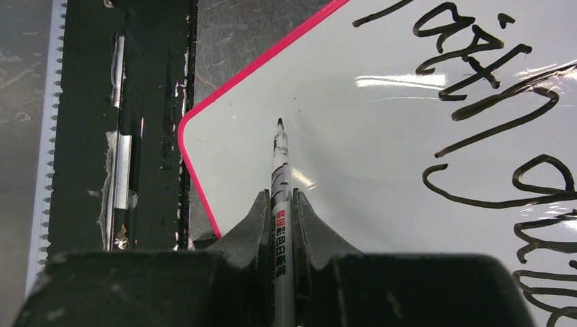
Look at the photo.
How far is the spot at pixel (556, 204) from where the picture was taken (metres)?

Looks like 0.135 metres.

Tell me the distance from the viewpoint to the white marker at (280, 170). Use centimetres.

Close to 15.2 centimetres.

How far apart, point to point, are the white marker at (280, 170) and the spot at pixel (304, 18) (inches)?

My estimate is 8.9 inches.

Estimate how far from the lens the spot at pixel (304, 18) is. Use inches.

12.3 inches.

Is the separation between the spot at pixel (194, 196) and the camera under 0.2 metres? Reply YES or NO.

NO

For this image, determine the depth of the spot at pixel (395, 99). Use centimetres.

Depth: 16.2 centimetres.

